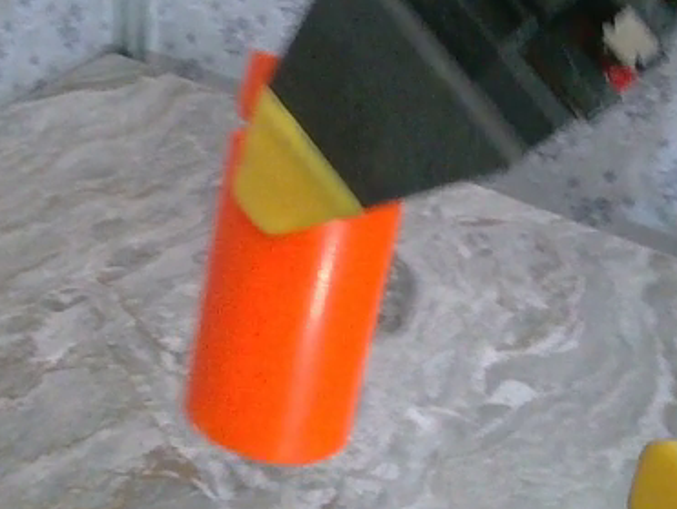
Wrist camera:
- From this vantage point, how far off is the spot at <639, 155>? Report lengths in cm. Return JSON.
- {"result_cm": 67.5}
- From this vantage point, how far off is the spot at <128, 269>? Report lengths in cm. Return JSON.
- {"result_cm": 50.5}
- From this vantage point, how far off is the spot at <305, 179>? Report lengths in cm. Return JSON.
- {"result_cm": 16.2}
